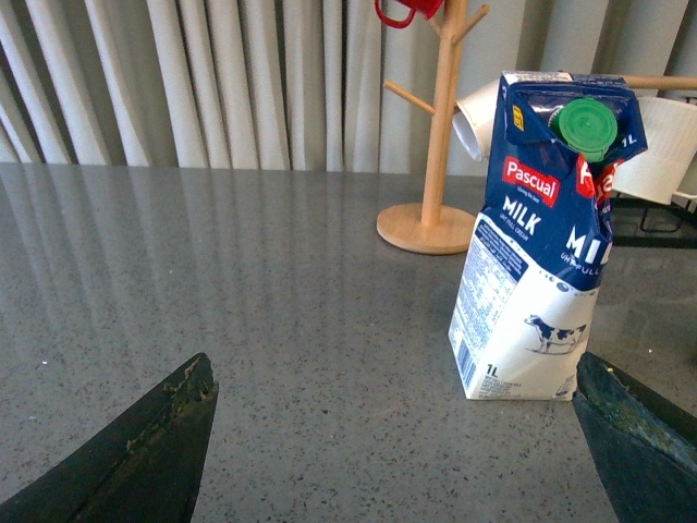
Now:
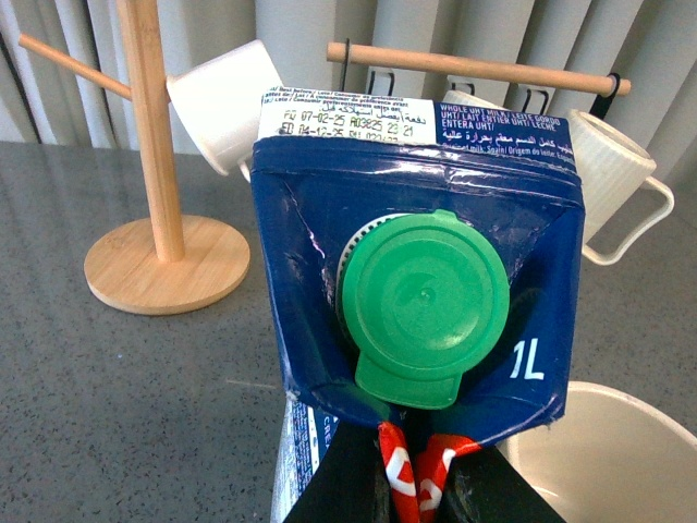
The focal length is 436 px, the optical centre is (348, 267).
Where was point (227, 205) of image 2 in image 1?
hidden
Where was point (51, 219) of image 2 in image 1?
[334, 209]
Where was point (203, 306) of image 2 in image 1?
[465, 250]
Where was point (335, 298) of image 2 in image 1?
moved
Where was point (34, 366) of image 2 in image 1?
[382, 275]
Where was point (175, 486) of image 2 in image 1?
hidden
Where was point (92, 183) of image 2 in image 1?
[342, 191]
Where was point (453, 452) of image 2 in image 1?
on the gripper
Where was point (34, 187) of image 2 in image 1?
[309, 194]
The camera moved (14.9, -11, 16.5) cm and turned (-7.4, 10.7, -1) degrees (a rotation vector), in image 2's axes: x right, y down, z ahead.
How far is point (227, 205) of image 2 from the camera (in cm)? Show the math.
In image 1: hidden, so can't triangulate
Depth ≈ 46.6 cm
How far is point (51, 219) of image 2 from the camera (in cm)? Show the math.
In image 1: (334, 209)
Lens distortion: small
Without the rotation = (334, 209) rotated by (7.4, -10.7, 1) degrees = (251, 147)
Parallax in x = 251 - 51 = 200 px
Pixels from centre = 251 - 348 = -97 px
Depth = (focal length × move right - pixels from centre × move ahead) / parallax = (436 × 14.9 - (-97) × 16.5) / 200 = (6496.4 - (-1600.5)) / 200 = 8096.9 / 200 = 40.5 cm
